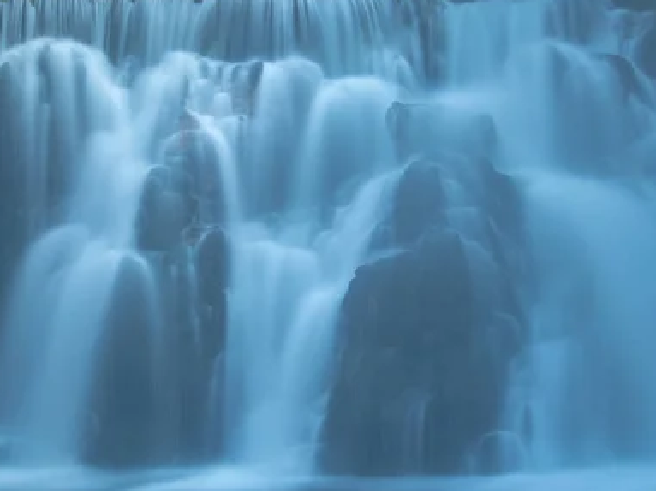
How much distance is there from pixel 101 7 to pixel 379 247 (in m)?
7.44

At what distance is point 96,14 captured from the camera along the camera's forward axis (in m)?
23.5

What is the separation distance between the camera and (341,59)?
23924 millimetres

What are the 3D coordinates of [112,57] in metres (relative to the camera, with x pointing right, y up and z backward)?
(-3.89, 3.40, -23.34)

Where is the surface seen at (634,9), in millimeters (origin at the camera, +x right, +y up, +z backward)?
(5934, 4579, -25547)

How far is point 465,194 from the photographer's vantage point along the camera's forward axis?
20.8m

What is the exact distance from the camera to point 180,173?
69.1 ft

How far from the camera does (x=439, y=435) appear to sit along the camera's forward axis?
60.5ft

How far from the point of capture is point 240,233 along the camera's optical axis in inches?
825

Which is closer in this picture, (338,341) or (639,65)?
(338,341)

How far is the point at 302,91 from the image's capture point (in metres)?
22.6

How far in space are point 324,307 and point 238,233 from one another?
88.4 inches

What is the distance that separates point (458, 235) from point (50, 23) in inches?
347

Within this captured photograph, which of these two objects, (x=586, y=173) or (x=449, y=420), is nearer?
(x=449, y=420)

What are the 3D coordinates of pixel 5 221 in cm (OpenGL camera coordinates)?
(-525, 39, -2096)

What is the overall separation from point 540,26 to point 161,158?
8.13 meters

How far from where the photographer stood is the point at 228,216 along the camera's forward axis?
21.2 metres

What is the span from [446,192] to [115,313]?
5465mm

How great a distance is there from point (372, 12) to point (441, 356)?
8.03 m

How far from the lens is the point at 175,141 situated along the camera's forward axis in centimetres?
2130
